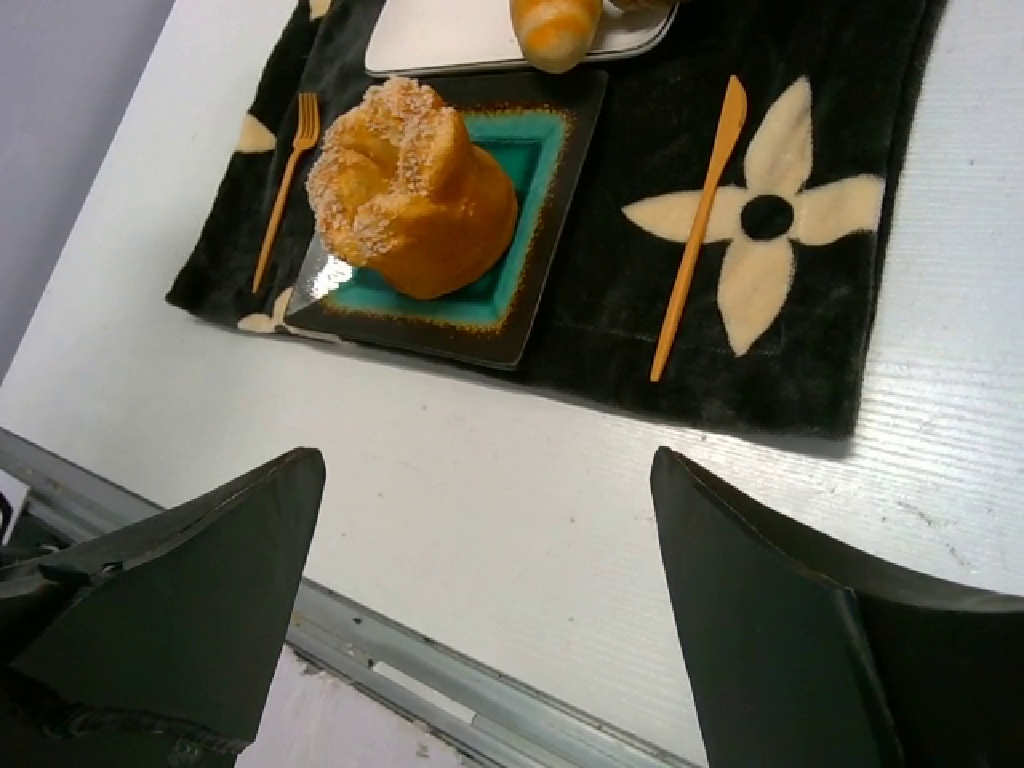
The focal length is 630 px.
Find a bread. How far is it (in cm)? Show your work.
Position in the image: (556, 31)
Edge pixels: (516, 36), (592, 36)
Size in the image = 592 - 516 = 76 px
Physical size ~ 4.8 cm
Depth = focal length * physical size / size in the image = 630 * 4.8 / 76 = 39.8 cm
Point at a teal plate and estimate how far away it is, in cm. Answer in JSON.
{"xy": [535, 120], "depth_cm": 42.3}
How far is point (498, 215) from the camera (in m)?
0.393
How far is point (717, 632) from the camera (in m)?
0.108
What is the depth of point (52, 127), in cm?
72.6
